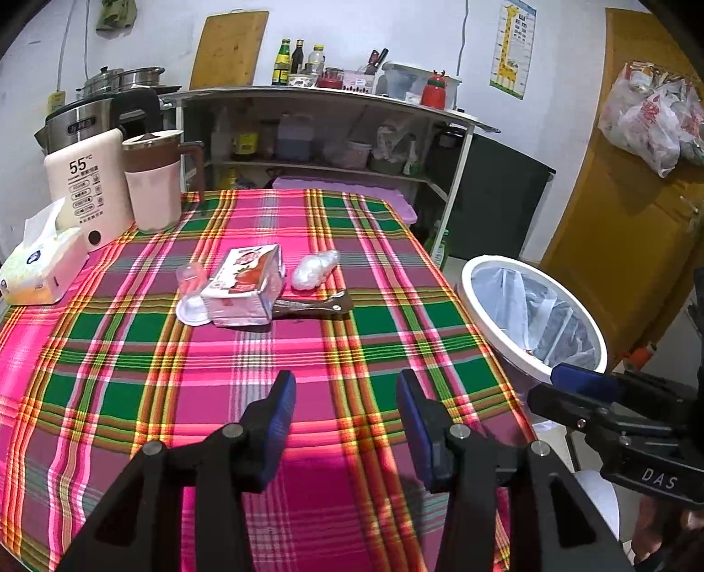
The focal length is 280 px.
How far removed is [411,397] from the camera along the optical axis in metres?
0.095

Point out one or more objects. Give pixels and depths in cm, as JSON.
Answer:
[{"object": "plaid cloth counter", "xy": [166, 365], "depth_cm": 17.4}]

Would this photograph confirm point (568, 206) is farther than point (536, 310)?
Yes

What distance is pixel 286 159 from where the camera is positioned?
1.104 metres

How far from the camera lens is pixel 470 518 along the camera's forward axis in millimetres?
42

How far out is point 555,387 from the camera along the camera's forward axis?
0.118m

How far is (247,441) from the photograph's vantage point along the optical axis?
69 mm

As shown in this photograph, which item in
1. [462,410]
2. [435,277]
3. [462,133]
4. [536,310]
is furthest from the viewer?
[462,133]

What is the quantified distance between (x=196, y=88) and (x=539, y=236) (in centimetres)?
194.2

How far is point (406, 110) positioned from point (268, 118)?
57.2cm

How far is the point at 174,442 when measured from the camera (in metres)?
0.130

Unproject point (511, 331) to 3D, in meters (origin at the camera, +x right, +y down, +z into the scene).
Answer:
(0.277, 0.074, 0.427)

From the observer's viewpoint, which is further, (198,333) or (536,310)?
(536,310)

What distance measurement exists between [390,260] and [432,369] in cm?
15.6

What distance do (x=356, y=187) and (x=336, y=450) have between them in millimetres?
1113

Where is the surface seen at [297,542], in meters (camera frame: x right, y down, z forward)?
(-0.028, 0.135, 0.101)

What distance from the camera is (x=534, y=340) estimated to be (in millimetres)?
405

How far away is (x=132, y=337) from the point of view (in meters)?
0.184
